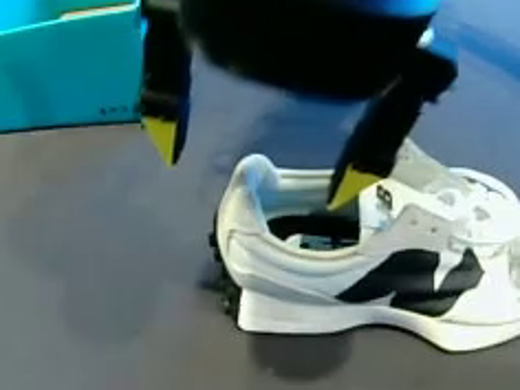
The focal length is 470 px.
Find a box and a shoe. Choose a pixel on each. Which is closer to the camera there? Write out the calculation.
Box: pixel (45, 53), depth ~ 39.6 cm
Shoe: pixel (437, 254), depth ~ 28.7 cm
Comparison: 28.7 < 39.6
Closer: shoe
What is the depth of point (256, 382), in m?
0.32
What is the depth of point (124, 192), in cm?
42.0
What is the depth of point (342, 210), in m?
0.34
